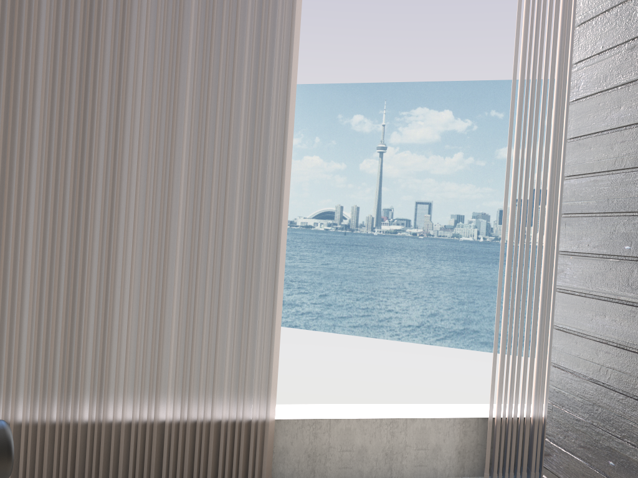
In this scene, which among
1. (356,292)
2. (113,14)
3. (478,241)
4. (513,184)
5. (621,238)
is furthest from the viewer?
(356,292)

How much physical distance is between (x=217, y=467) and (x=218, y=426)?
0.16 m

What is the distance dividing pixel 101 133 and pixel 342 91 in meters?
31.6

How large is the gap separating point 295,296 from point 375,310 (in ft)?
16.2

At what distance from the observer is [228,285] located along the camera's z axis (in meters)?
2.13

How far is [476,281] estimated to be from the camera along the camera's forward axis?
3003 centimetres

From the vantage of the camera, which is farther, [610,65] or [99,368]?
[99,368]

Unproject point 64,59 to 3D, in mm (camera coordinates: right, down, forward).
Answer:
(-903, -638, 1960)

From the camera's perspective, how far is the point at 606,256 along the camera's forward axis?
1655mm

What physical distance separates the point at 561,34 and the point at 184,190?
1727 millimetres

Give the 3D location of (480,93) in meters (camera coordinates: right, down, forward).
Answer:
(8.76, -7.94, 30.04)

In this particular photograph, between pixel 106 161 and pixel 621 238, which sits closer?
pixel 621 238

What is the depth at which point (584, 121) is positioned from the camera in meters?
1.78

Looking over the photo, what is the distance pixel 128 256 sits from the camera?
2.03 metres

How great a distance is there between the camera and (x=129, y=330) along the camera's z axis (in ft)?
6.63

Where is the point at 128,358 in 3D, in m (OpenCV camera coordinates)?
(-0.70, 0.44, 2.02)

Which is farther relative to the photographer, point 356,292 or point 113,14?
point 356,292

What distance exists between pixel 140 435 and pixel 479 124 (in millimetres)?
30334

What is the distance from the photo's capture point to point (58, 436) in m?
1.98

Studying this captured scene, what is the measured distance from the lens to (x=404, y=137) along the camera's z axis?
3129 centimetres

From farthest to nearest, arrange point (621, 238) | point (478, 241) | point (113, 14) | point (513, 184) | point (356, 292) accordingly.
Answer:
1. point (356, 292)
2. point (478, 241)
3. point (513, 184)
4. point (113, 14)
5. point (621, 238)

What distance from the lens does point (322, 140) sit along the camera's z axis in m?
32.8

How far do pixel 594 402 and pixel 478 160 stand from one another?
2983 cm
